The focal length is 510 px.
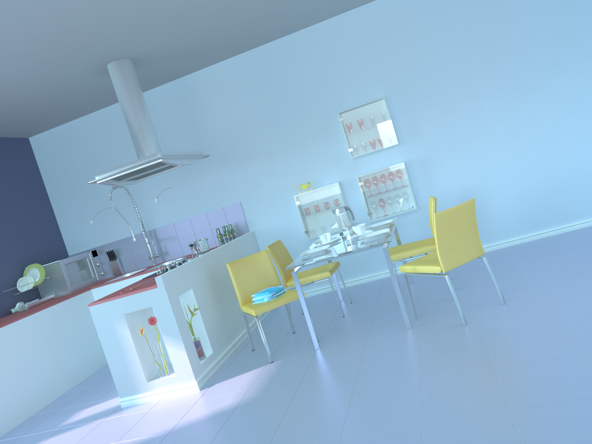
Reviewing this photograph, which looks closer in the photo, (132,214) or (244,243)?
(244,243)

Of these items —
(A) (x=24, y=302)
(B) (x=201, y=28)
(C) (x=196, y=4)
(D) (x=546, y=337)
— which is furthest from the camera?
(A) (x=24, y=302)

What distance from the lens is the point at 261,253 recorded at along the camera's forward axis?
397 cm

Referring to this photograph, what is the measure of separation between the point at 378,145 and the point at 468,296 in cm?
170

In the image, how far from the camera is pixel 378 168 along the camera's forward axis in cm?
487

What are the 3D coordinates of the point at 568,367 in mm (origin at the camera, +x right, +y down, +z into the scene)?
(1167, 626, 2200)

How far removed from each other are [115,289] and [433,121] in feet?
11.2

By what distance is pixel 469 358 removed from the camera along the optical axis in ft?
8.53

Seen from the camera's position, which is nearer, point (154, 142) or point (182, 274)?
point (182, 274)

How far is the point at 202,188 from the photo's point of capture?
5.31 m

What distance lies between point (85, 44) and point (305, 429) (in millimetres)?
2985

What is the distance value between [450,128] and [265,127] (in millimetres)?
1756

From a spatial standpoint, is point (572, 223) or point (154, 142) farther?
point (572, 223)

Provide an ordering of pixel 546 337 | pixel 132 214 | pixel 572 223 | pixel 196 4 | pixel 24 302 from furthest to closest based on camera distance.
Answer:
pixel 132 214 → pixel 24 302 → pixel 572 223 → pixel 196 4 → pixel 546 337

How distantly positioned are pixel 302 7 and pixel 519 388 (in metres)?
3.37

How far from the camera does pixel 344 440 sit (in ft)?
7.15

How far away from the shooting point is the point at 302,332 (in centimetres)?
398

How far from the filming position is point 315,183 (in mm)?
5025

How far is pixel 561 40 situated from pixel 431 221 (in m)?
1.98

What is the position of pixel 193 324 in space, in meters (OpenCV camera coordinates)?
(-0.74, 0.74, 3.72)

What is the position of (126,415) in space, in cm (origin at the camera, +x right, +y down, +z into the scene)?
(-110, 126, 334)

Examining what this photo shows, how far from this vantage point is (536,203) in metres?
4.59

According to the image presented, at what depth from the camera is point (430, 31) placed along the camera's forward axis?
15.1 ft
